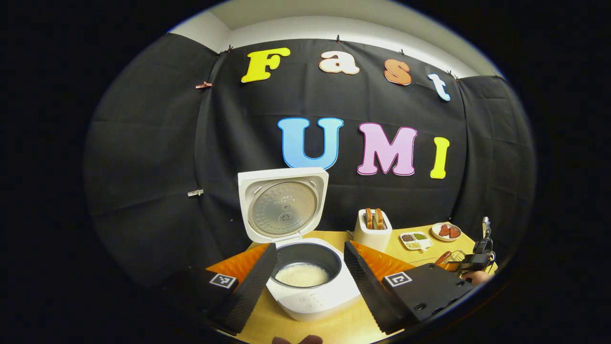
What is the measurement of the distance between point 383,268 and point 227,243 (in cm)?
105.7

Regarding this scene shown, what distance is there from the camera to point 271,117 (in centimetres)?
74.9

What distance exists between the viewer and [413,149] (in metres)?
0.674

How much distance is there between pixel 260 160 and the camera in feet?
2.610

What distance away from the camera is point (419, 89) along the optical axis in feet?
1.923

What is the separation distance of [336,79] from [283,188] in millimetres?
725

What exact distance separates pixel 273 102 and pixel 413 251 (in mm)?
1090

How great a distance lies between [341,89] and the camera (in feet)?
2.213

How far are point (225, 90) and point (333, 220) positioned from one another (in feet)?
3.642

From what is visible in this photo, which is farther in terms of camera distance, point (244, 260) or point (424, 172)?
point (424, 172)

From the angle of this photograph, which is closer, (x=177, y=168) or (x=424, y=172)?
(x=177, y=168)

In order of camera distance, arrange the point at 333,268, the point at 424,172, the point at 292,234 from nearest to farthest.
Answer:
the point at 333,268 → the point at 292,234 → the point at 424,172

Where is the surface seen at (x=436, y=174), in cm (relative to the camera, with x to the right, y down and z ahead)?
(79.0, -0.4, 67.8)

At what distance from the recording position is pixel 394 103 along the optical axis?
2.093 ft

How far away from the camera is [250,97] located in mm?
729

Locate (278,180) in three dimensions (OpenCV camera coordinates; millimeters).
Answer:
(-69, 17, 370)

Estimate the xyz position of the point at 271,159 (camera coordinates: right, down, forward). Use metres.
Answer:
(-0.187, -0.091, 0.801)

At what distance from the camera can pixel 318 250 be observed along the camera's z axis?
435 millimetres

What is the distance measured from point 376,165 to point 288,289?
71.3 cm

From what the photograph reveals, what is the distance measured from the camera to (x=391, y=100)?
2.090ft

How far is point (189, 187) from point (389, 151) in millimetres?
1119

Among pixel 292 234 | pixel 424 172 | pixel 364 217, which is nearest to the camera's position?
pixel 292 234

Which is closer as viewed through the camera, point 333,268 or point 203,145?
point 333,268
